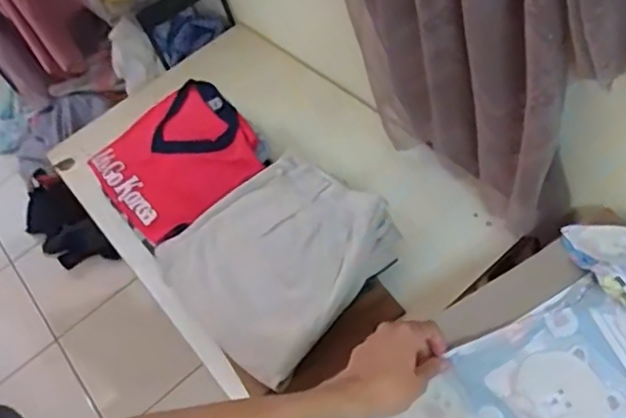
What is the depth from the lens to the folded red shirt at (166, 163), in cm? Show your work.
Edge pixels: (116, 208), (241, 114)
Physical size parallel to the image plane ~ 25.9 cm
Size in the image = sqrt((241 - 116)**2 + (208 - 114)**2) = 156 px
Focal length ~ 610 px
Depth = focal length * physical size / size in the image = 610 * 25.9 / 156 = 101.3 cm
